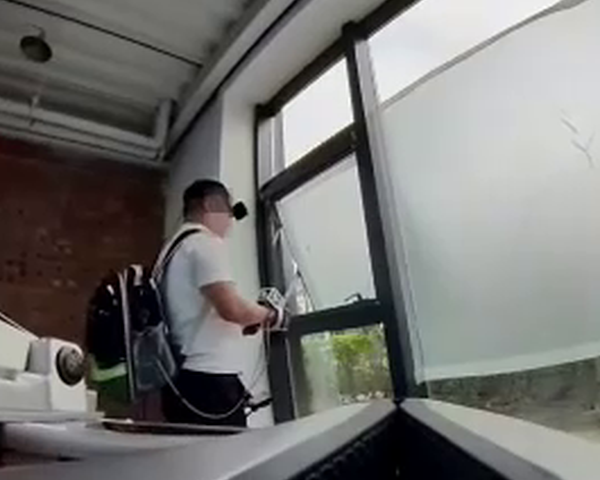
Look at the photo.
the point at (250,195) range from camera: 2183 mm.
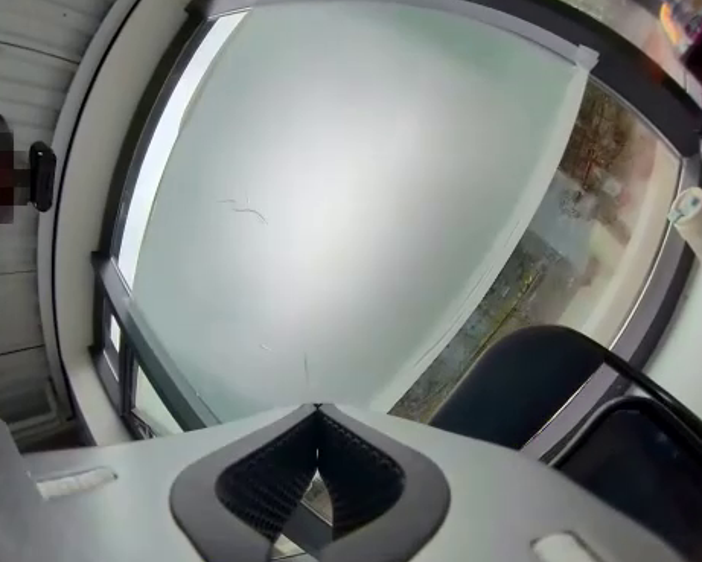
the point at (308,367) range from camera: 587 mm.
